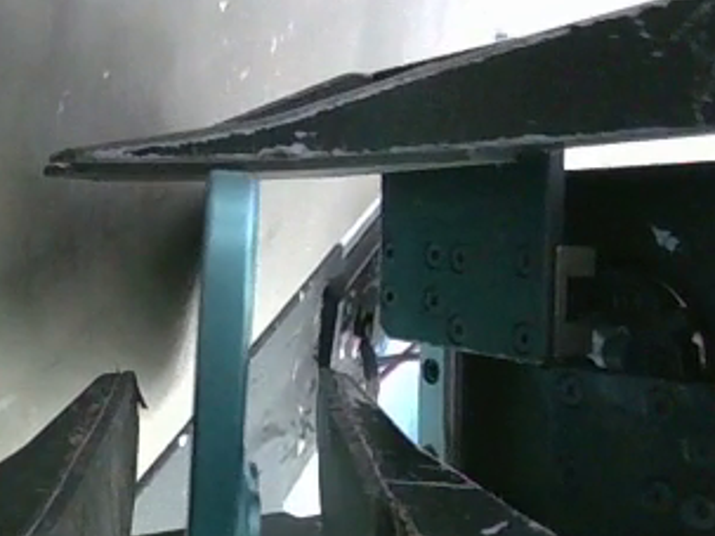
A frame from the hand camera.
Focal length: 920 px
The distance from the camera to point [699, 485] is 0.155 m.
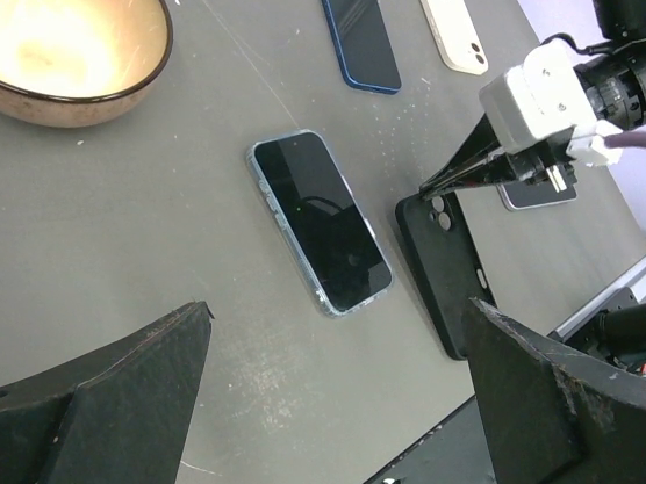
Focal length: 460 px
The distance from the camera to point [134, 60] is 0.294 m.
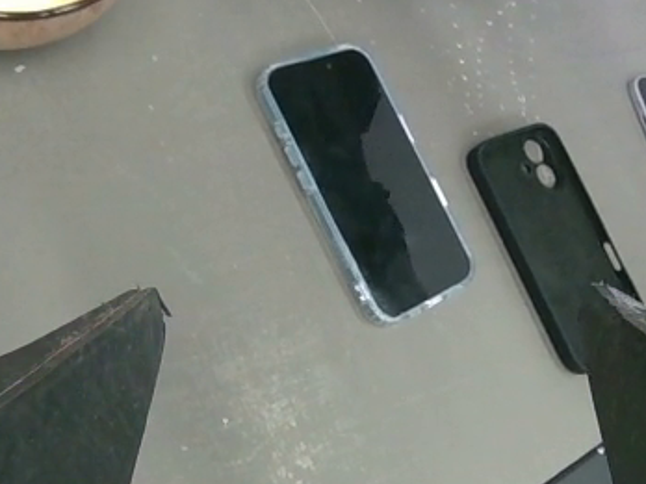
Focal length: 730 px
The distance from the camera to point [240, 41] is 0.390 m.
